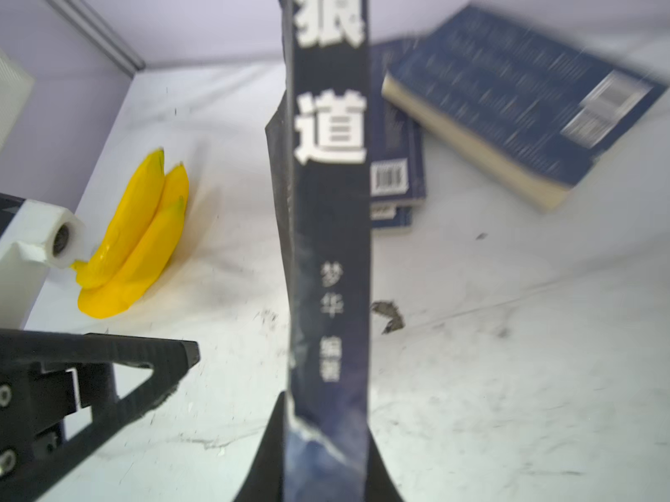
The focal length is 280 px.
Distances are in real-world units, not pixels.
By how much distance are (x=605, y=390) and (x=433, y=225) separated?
156 millimetres

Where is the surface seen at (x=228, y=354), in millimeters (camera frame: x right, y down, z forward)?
(-113, 102, 294)

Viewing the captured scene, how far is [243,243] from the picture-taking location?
323 millimetres

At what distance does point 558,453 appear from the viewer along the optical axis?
0.208 m

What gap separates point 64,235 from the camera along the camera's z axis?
0.167 m

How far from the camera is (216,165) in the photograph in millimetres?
364

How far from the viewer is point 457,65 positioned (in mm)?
272

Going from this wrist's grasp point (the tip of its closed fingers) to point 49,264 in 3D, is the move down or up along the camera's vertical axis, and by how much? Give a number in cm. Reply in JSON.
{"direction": "up", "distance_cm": 4.0}

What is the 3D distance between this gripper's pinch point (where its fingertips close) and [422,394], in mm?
172

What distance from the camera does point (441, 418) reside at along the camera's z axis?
0.753 feet

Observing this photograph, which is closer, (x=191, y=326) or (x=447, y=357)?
(x=447, y=357)

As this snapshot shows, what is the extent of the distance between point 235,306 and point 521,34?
0.377 m

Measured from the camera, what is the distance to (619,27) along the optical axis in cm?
27.3

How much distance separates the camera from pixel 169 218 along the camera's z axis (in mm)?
308

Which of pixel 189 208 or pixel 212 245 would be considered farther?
pixel 189 208

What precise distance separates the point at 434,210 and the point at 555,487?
203 millimetres

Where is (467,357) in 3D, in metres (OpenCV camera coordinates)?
(0.104, 0.079, 0.235)

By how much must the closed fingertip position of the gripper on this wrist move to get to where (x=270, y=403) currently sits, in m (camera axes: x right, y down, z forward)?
(-0.054, 0.088, 0.173)

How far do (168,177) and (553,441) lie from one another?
432mm

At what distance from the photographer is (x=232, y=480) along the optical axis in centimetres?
26.0

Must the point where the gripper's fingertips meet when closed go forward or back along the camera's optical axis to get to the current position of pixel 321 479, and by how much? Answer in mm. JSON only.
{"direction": "back", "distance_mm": 46}

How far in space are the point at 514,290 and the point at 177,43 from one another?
576mm

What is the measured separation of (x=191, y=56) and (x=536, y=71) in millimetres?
499

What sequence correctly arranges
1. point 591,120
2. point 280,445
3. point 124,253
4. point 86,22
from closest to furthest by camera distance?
point 280,445 → point 591,120 → point 124,253 → point 86,22

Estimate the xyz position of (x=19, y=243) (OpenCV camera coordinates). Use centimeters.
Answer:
(-17.3, -0.4, 14.2)

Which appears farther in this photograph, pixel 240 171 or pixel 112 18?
pixel 112 18

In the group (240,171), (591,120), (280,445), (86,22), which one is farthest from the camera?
(86,22)
